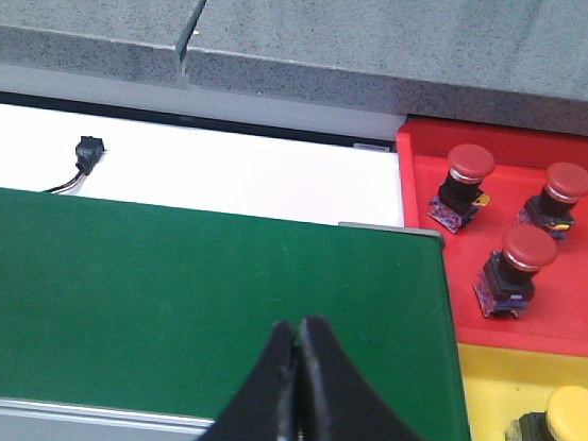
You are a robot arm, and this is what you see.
> Compute the norm of the vector from point (64, 231) to point (14, 309). Use cm.
6.2
> Given point (134, 338) and point (505, 213), return the one closer to the camera.
point (134, 338)
> Can you measure point (71, 79) to point (439, 159)? Use cm.
38.1
